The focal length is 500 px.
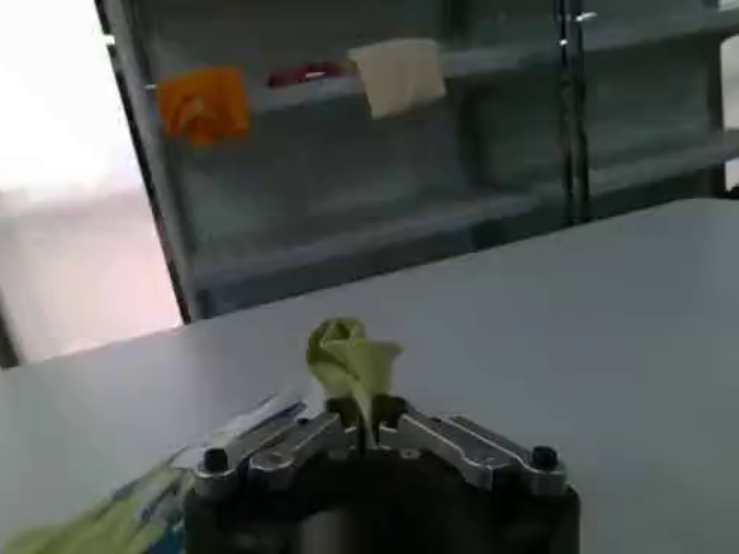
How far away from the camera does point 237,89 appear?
1.05 m

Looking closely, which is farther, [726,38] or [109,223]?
[726,38]

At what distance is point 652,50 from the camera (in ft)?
5.73

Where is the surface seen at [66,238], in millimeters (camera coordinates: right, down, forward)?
(-988, -126, 1548)

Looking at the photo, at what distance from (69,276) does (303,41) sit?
106.2 cm

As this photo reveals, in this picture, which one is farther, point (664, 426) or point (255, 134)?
point (255, 134)

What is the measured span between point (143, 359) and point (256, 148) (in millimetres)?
1039

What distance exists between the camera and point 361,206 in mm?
1508

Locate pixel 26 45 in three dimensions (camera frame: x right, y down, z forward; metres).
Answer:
(-1.018, -0.686, 1.398)

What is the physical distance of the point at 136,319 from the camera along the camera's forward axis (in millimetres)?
1661

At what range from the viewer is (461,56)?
120.6 cm

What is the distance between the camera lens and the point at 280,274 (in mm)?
1519

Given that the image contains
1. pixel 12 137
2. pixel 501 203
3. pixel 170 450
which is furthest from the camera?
pixel 12 137

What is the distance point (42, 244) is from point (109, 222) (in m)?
0.22

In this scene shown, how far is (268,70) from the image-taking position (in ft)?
4.71

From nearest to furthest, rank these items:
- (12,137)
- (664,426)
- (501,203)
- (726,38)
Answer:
(664,426), (501,203), (12,137), (726,38)

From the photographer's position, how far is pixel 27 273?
5.058 ft

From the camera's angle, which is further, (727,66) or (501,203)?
(727,66)

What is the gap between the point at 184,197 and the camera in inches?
55.45

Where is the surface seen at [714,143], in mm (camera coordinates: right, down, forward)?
(1071, -415, 1625)

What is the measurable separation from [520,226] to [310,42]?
2.705ft

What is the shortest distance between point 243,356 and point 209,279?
678 mm

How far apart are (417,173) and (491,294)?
1.13 m
